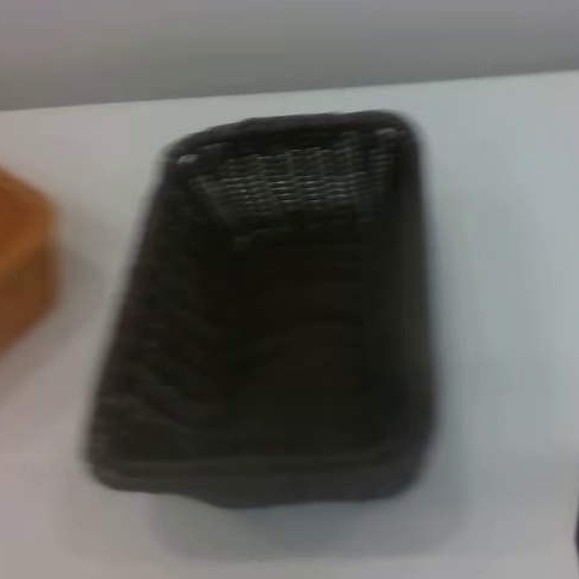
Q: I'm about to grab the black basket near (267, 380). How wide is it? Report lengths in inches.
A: ~7.4 in
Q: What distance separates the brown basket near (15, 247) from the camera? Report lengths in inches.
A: ~19.8 in
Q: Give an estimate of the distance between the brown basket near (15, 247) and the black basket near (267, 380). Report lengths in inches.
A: ~7.6 in
